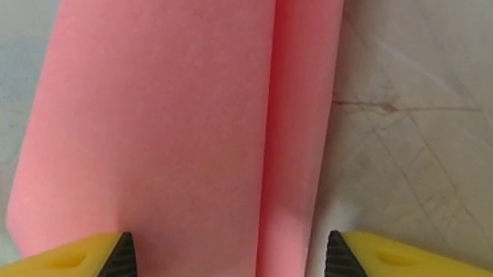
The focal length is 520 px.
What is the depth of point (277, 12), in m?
0.086
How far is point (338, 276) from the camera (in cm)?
8.4
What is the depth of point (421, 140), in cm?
8.0
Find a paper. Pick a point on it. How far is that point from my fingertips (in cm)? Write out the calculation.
Where the fingertips would meet: pixel (230, 257), depth ~ 9.3 cm
Paper: pixel (144, 143), depth ~ 8.6 cm
Forward = object depth - fingertip depth = 8.6 - 9.3 = -0.7 cm
Right of the fingertips ~ -1.4 cm
Down from the fingertips ~ -2.2 cm
Straight-line distance = sqrt(forward**2 + right**2 + down**2) = sqrt((-0.7)**2 + (-1.4)**2 + (-2.2)**2) = 2.7 cm
